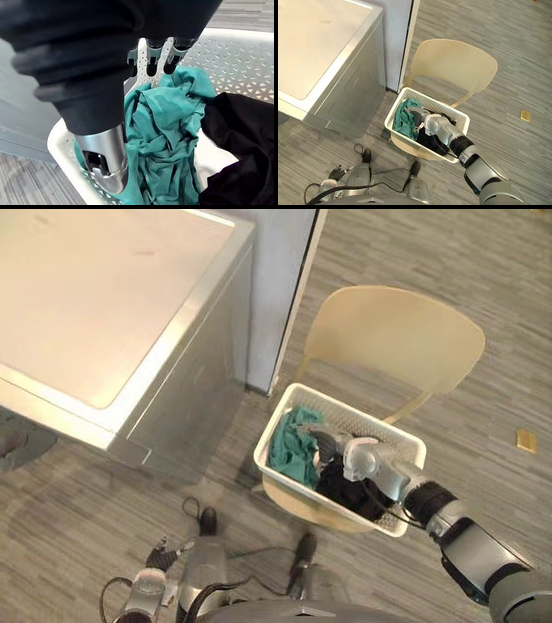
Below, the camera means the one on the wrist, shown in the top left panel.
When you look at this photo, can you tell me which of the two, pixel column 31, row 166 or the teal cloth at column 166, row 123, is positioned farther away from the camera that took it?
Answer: Pixel column 31, row 166 is further away.
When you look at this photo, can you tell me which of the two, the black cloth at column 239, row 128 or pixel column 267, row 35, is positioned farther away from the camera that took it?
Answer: The black cloth at column 239, row 128 is further away.
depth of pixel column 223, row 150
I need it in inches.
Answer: Roughly 8.9 inches from the viewpoint.
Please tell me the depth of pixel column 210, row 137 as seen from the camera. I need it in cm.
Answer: That's 24.1 centimeters.
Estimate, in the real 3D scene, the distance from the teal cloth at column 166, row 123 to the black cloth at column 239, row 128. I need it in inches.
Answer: Close to 4.8 inches.
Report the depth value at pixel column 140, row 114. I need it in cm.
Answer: Maybe 22.3 centimeters.
